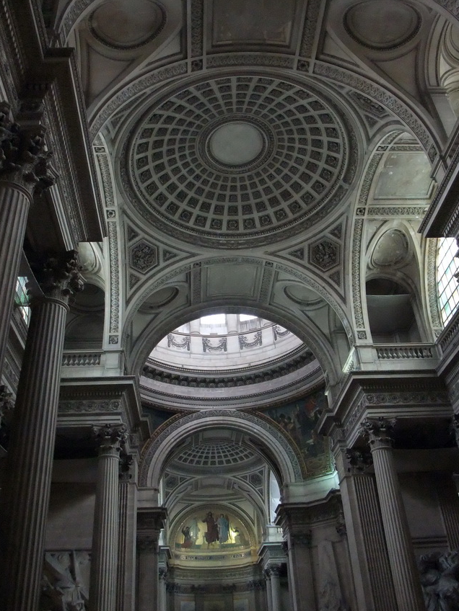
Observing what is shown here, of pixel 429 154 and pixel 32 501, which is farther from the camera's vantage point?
pixel 429 154

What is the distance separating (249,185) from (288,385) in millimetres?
15089

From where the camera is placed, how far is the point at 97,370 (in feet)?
56.3

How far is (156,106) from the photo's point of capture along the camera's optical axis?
15.0 metres

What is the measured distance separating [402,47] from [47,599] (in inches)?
599

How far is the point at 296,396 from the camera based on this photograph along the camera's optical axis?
1183 inches

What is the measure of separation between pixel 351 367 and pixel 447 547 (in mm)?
5845

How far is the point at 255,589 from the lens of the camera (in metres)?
41.2

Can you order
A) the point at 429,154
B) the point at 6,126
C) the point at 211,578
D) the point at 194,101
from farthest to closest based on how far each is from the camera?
the point at 211,578
the point at 194,101
the point at 429,154
the point at 6,126

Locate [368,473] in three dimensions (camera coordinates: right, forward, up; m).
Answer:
(4.29, 18.01, -5.19)

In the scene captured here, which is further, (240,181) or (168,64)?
(240,181)

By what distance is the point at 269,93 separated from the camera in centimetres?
1517

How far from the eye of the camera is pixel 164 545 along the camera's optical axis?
1536 inches

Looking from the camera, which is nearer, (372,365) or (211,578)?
(372,365)

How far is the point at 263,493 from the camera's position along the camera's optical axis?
38980 millimetres

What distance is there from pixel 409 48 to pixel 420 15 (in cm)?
71

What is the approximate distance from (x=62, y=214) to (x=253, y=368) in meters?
23.7

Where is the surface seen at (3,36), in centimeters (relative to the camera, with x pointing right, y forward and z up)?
(-281, 727, 335)

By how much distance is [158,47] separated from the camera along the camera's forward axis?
1203cm

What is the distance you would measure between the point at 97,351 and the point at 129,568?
619 centimetres

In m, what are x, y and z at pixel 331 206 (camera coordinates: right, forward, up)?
(3.13, 18.03, 3.04)

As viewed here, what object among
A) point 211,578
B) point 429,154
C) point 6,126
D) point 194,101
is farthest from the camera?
point 211,578

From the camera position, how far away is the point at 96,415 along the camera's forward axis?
16.1 m
